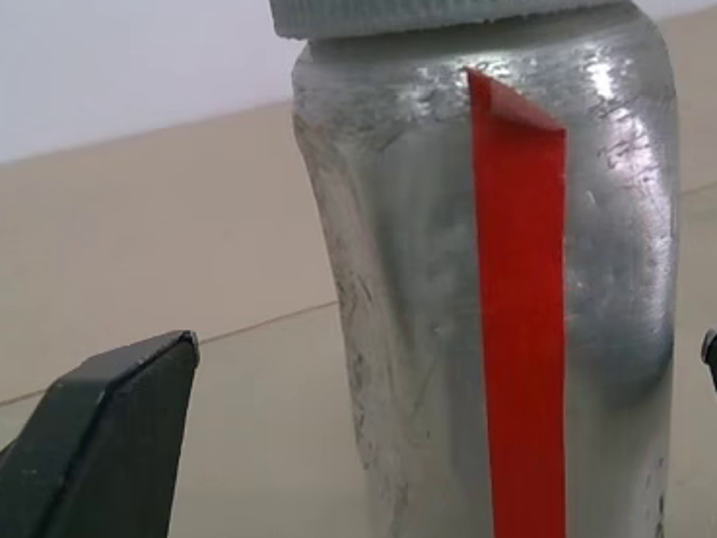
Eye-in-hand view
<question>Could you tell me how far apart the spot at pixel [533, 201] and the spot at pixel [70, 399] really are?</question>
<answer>5.3 centimeters</answer>
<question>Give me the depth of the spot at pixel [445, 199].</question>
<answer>8.6 centimeters</answer>
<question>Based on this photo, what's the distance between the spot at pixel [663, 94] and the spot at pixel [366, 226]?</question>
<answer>3.8 centimeters</answer>
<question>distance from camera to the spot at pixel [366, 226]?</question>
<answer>9.3 centimeters</answer>
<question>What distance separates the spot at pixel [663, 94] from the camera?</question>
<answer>9.0 centimeters</answer>
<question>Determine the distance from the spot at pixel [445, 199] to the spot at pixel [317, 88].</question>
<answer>2.1 centimeters</answer>
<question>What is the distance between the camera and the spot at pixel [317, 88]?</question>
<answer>9.2 centimeters</answer>
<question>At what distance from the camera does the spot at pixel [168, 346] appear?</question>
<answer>9.2 centimeters</answer>
